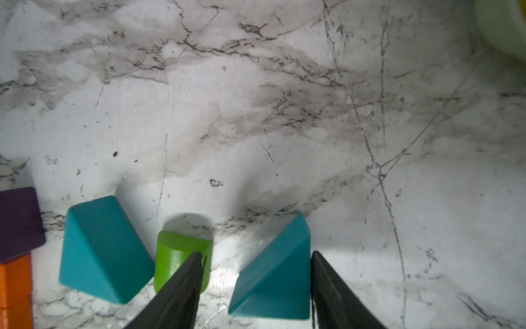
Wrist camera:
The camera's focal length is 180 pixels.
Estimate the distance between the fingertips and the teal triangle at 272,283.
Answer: 10 mm
